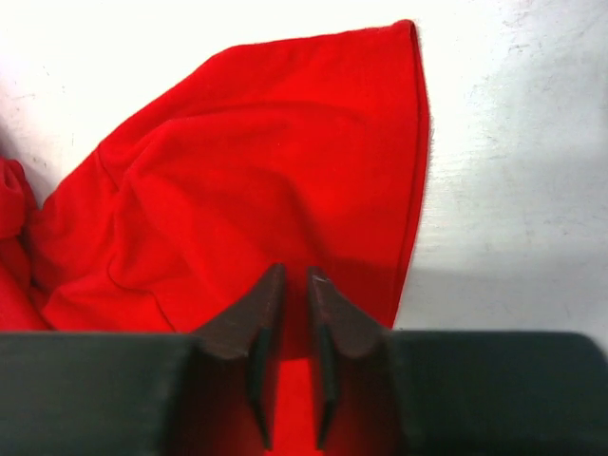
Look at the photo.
Q: Is the red cloth near (266, 161) less than 2.5 centimetres from the gripper's fingertips? Return JSON.
A: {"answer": false}
